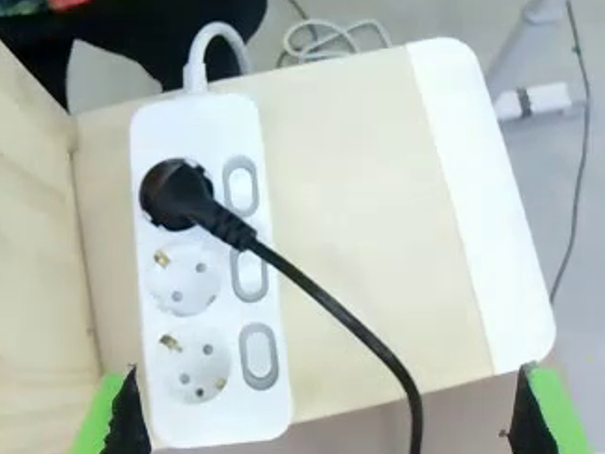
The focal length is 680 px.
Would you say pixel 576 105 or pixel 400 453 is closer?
pixel 400 453

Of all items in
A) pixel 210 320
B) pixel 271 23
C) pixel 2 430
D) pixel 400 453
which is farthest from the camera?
pixel 271 23

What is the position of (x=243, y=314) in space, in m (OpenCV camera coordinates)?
(-0.028, 0.042, 0.324)

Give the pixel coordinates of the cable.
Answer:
(359, 326)

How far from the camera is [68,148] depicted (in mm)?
365

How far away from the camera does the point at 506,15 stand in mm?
1445

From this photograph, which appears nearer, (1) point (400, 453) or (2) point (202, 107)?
(2) point (202, 107)

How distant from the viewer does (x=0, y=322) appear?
23.7 centimetres

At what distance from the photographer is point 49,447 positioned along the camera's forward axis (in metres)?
0.258

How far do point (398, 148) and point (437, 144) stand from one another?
23 mm

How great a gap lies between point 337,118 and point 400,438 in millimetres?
195

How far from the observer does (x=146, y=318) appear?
36.0 centimetres

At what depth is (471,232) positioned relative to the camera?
1.199ft

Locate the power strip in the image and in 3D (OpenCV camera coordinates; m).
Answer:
(206, 268), at (-0.047, 0.020, 0.330)

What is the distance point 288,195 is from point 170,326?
0.315ft

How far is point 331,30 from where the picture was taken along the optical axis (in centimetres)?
142.8

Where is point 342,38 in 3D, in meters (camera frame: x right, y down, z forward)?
(0.086, -0.408, 1.423)

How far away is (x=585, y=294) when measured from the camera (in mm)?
1306

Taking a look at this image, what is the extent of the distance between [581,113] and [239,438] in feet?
4.168
